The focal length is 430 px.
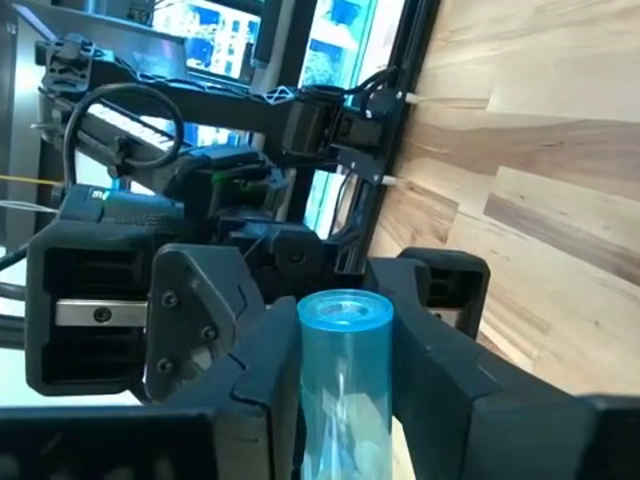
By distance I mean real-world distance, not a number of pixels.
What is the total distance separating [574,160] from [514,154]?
0.209ft

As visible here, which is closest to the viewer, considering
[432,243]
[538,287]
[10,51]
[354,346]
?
[354,346]

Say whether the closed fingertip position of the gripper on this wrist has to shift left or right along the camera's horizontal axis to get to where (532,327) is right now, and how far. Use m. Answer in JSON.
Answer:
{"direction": "right", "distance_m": 0.144}

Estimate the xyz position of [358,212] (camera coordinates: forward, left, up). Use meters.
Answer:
(0.621, -0.054, 0.039)

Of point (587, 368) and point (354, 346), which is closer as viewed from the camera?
point (354, 346)

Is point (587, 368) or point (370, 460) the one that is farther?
point (587, 368)

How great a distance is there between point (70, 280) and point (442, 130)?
1.382 feet

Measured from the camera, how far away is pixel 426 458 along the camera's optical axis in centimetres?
7.8

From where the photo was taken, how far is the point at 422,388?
0.078m

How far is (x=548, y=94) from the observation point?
0.334 metres

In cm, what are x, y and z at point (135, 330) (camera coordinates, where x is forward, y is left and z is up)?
(16.3, 7.1, -3.5)

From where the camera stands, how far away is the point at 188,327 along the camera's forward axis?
0.141 meters

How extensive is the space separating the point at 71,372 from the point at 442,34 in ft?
1.709

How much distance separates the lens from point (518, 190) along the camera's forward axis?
1.146 feet

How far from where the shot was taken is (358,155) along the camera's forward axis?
630mm

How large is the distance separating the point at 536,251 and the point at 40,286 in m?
0.308

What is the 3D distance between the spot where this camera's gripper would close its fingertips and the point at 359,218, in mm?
510

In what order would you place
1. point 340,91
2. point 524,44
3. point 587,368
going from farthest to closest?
1. point 340,91
2. point 524,44
3. point 587,368

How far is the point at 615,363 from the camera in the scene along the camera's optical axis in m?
0.248

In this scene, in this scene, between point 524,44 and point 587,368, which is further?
point 524,44

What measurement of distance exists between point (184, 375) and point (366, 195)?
0.487 m

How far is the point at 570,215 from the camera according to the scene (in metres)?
0.295

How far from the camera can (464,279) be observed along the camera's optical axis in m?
0.182

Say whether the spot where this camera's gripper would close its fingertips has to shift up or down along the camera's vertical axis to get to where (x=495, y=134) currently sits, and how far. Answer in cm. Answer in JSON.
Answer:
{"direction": "up", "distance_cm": 11.2}

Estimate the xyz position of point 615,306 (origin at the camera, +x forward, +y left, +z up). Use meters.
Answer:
(0.254, -0.171, -0.038)

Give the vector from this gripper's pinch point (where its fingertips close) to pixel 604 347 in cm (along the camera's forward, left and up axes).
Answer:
(14.6, -15.9, -4.4)

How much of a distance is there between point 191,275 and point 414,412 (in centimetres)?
8.4
